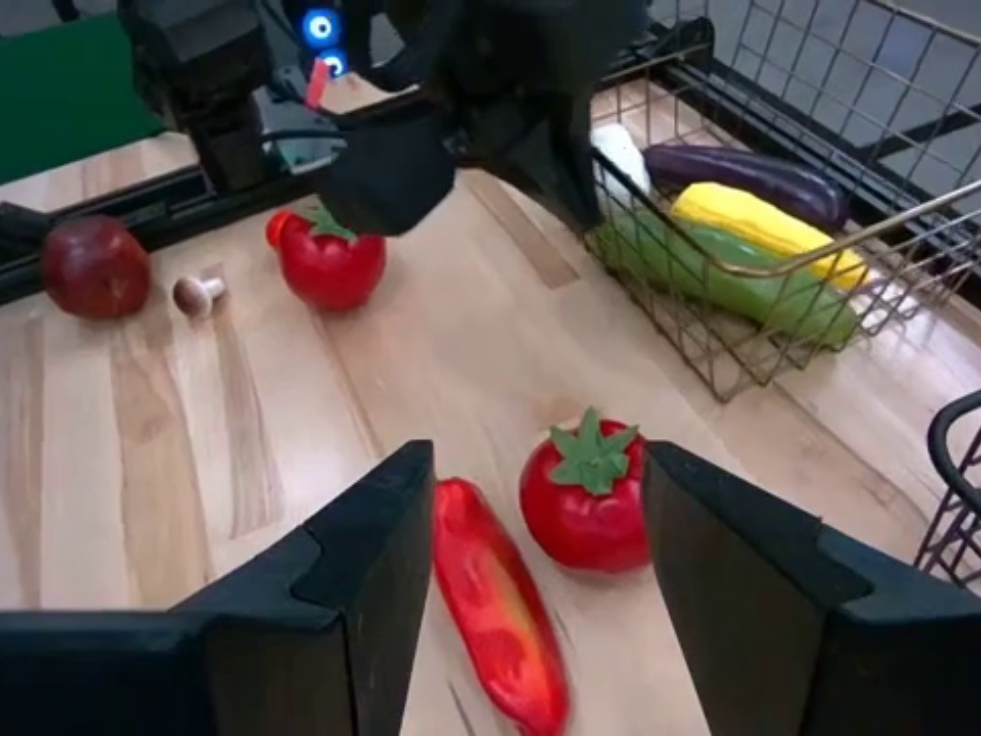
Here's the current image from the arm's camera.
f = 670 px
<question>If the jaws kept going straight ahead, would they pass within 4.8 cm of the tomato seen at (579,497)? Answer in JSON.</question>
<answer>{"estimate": false}</answer>
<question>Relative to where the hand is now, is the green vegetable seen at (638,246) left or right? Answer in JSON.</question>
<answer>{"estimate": "right"}</answer>
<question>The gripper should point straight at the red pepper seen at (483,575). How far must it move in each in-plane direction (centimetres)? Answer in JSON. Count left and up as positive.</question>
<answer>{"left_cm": 1.4, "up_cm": -12.9}</answer>
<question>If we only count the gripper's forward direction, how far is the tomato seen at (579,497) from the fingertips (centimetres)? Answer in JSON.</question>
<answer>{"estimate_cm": 14.0}</answer>
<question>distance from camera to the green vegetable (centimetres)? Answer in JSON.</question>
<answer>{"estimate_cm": 40.8}</answer>
